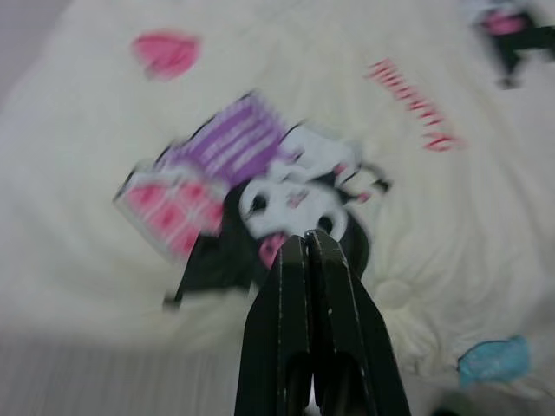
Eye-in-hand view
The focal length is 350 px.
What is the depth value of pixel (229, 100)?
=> 0.40 meters
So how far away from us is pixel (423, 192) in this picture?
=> 0.38 meters
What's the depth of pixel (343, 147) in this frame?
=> 0.39 meters
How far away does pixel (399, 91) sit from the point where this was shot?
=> 0.44 meters
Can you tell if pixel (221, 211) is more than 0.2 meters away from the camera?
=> yep
